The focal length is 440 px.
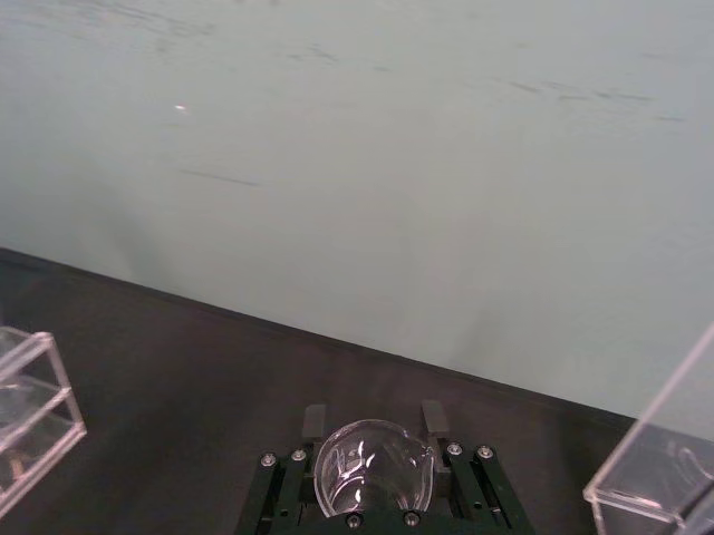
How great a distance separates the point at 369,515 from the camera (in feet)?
0.333

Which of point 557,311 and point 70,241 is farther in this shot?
point 70,241

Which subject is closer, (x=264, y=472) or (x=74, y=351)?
(x=264, y=472)

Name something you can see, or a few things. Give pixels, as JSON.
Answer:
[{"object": "small glass beaker", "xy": [370, 472]}]

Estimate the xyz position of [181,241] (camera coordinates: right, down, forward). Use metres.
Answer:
(-0.290, -0.046, 0.732)

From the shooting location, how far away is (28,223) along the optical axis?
82.8cm

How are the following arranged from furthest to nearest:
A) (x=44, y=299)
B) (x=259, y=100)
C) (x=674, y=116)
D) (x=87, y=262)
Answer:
(x=87, y=262), (x=259, y=100), (x=674, y=116), (x=44, y=299)

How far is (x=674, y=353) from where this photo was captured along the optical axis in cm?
57.0

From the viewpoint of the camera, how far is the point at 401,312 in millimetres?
678

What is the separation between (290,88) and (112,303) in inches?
12.80

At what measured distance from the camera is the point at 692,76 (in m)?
0.410

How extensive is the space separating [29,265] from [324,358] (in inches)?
11.95

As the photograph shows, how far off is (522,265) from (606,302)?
11.6 cm

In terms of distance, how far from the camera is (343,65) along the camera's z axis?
50.5 centimetres

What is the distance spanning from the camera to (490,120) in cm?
48.7

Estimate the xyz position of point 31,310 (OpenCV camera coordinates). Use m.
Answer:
(-0.282, 0.037, 0.380)

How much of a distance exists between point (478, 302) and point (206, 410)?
0.419m

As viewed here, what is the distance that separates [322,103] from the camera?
1.758ft
